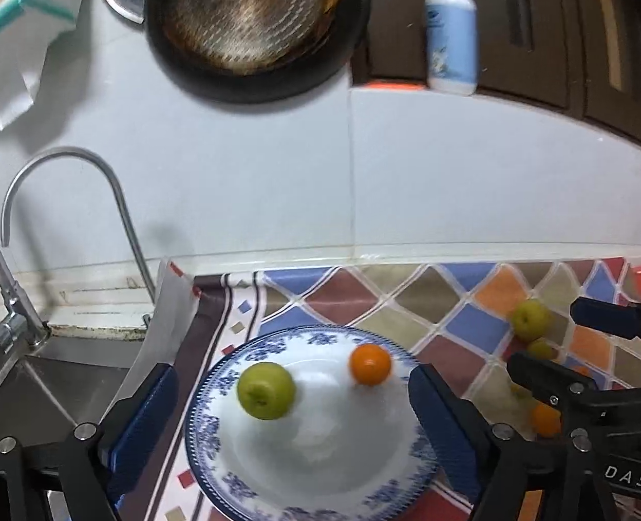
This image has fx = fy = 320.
The z-distance from the camera to the dark pan at [246, 19] is 215 millimetres.
Along the camera's viewing axis, the green fruit at [265, 390] is 228 millimetres out.
In this image, the depth of the orange at [370, 365] is roughly 258 millimetres.
